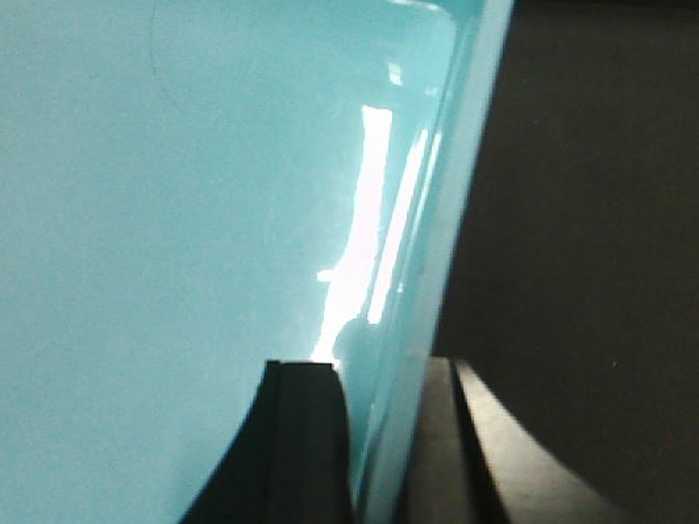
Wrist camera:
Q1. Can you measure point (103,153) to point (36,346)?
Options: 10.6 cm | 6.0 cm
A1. 6.0 cm

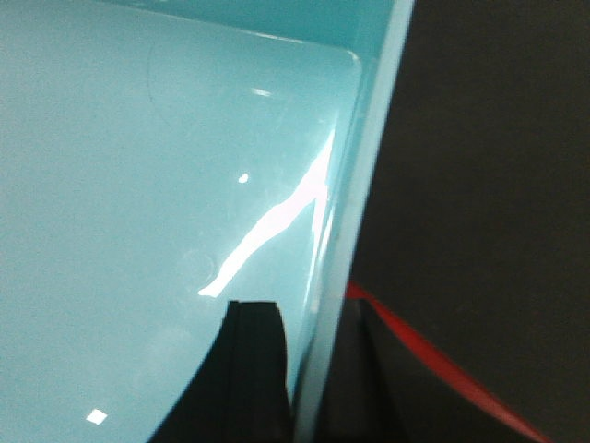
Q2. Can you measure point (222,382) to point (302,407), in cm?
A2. 1.4 cm.

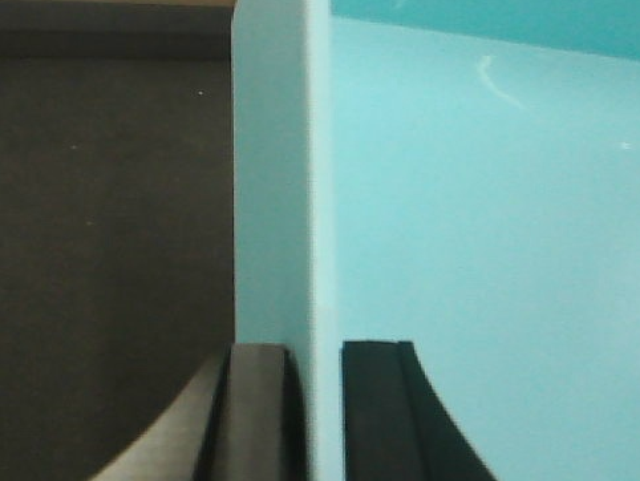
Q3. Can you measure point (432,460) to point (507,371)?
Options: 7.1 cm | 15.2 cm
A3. 15.2 cm

